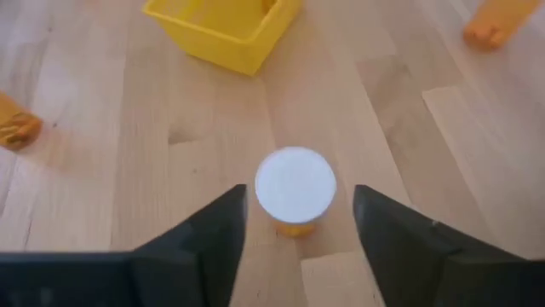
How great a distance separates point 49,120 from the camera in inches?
11.38

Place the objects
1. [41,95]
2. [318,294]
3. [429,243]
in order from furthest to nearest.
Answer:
[41,95] > [318,294] > [429,243]

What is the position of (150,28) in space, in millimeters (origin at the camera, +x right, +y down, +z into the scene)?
(-157, -161, 351)

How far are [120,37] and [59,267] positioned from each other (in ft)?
1.28

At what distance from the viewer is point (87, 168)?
0.843 ft

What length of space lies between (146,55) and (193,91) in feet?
0.29

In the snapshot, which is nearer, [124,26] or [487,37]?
[487,37]

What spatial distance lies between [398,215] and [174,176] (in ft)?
0.69

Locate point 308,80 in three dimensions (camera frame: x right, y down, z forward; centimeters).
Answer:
(3.7, -7.7, 28.8)

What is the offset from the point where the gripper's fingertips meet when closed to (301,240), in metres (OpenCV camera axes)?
(0.011, 0.047, 0.102)

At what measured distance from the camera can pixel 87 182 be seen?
0.820 ft

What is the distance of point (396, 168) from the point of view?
0.768 feet

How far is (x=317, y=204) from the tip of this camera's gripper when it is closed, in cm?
5.0

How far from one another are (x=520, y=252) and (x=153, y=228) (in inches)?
10.85

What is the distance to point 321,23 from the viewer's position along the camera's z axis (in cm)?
32.9

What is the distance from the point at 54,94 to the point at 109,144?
11.1 centimetres

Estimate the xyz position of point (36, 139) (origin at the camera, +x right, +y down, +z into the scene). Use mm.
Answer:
(-241, -15, 278)

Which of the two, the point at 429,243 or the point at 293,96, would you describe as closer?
the point at 429,243

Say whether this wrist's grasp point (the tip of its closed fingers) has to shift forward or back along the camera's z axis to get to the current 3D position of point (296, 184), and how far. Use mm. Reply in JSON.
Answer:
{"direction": "forward", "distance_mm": 55}

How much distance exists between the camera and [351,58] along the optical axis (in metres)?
0.30

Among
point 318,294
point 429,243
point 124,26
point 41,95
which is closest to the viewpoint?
point 429,243

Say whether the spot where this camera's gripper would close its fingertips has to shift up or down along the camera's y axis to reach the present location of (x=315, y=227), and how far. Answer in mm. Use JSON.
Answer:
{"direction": "down", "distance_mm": 38}

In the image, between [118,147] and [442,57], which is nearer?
[118,147]

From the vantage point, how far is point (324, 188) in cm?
16.2

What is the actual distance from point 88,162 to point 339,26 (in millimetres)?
307

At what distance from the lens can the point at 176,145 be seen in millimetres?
262

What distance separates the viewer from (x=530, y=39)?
0.29 m
